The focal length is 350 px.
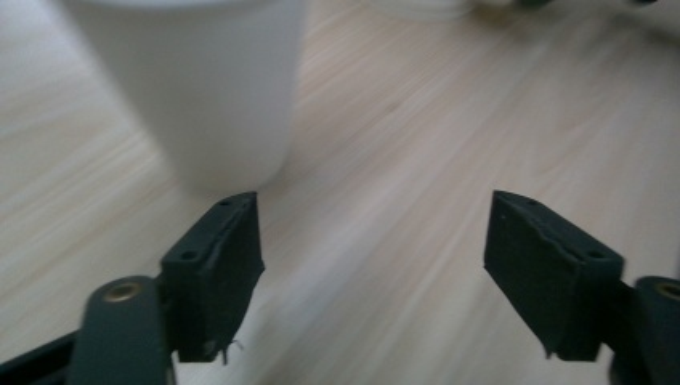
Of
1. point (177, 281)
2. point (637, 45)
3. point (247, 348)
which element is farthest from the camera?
point (637, 45)

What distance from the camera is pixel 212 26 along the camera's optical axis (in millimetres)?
79

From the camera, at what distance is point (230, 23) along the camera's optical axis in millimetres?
80

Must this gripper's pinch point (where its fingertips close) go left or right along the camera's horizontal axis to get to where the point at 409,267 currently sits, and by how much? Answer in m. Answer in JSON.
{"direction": "right", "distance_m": 0.019}

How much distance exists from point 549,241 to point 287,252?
0.313 ft

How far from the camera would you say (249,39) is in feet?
0.286

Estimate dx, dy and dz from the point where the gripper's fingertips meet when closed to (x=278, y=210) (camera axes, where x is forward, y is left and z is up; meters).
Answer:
(0.037, 0.036, 0.000)

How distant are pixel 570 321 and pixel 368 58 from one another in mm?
185

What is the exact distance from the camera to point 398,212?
6.17 inches

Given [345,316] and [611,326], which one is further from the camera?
[345,316]

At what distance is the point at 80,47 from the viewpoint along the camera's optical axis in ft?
0.624

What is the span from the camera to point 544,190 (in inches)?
6.80

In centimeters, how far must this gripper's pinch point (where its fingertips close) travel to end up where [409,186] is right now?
5.7

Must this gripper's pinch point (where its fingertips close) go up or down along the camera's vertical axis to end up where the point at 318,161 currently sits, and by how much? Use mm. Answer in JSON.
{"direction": "up", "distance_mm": 23}

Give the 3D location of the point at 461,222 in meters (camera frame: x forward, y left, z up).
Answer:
(0.157, -0.055, -0.013)

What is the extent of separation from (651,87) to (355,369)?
0.264m

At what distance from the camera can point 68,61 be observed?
7.22 inches

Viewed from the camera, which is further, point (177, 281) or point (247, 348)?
point (247, 348)

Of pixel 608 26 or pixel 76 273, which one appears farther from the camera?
pixel 608 26

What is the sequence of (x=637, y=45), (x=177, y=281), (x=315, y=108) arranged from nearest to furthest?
(x=177, y=281), (x=315, y=108), (x=637, y=45)

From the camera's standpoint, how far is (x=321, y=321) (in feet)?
0.419

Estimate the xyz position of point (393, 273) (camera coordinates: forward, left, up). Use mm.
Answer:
(140, -22, -33)

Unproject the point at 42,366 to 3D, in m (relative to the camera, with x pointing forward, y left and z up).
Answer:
(0.056, 0.048, -0.028)

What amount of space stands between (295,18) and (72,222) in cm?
11.9

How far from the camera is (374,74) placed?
20.7cm

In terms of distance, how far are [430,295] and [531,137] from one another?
115mm

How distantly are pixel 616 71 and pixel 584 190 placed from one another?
120 millimetres
